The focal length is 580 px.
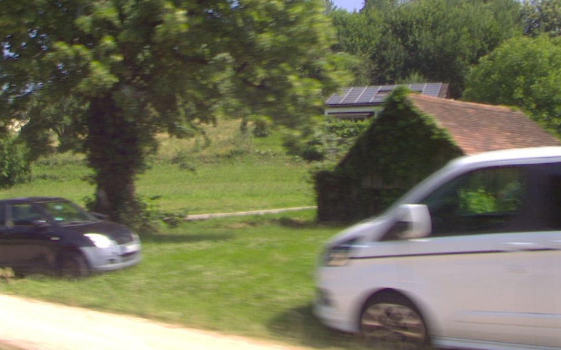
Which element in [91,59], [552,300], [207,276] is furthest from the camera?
[91,59]

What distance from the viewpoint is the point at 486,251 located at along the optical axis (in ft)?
18.1

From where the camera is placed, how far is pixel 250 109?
13.8 metres

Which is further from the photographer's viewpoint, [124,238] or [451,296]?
[124,238]

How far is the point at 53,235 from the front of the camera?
31.6ft

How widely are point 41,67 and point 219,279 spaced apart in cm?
793

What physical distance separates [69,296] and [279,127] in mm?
6704

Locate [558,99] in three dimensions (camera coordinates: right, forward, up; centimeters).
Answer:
(2302, 5371, 607)

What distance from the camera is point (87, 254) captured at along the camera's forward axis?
948cm

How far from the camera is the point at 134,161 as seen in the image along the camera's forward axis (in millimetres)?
17965

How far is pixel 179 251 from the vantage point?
11782mm

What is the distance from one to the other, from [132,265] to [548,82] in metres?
51.1

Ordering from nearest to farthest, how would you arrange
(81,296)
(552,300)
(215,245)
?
(552,300) < (81,296) < (215,245)

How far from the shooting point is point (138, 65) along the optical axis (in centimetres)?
1822

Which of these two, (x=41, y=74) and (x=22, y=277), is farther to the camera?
(x=41, y=74)

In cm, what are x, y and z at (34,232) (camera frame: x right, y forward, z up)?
(-431, 972, -97)

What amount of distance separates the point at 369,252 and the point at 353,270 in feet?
0.82

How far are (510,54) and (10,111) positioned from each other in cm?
5139

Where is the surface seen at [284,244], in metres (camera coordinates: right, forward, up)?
(0.04, 12.39, -1.41)

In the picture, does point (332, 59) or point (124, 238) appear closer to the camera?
point (124, 238)

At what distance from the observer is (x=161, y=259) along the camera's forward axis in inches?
425

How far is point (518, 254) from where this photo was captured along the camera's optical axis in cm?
541

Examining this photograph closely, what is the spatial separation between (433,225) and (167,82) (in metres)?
12.7
